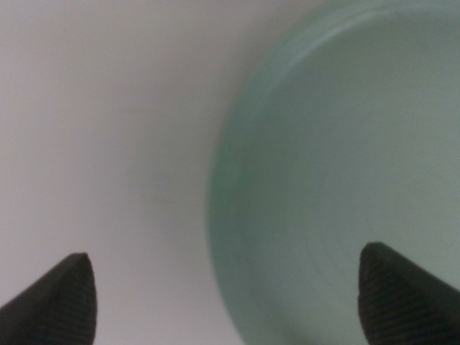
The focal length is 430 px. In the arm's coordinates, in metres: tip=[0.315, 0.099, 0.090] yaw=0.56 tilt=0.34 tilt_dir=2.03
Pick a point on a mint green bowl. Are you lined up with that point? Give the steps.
Mint green bowl: pixel (370, 151)
Going straight down, the gripper lands at: (223, 233)
Gap right in the picture ≈ 0.063 m
Gap up in the picture ≈ 0.033 m
Picture right, in the arm's axes = (cos(yaw), sin(yaw)) = (cos(0.56), sin(0.56)) = (0.847, 0.531)
Picture up, in the arm's axes = (-sin(yaw), cos(yaw)) = (-0.531, 0.847)
Move = gap right × picture right + gap up × picture up = 0.063 × (0.847, 0.531) + 0.033 × (-0.531, 0.847) = (0.036, 0.061) m
New position = tip + move = (0.315, 0.099) + (0.036, 0.061) = (0.351, 0.160) m
Length of the move = √(0.036² + 0.061²) = 0.071 m
Lined up (within 0.02 m)? 0.071 ≥ 0.02, so no
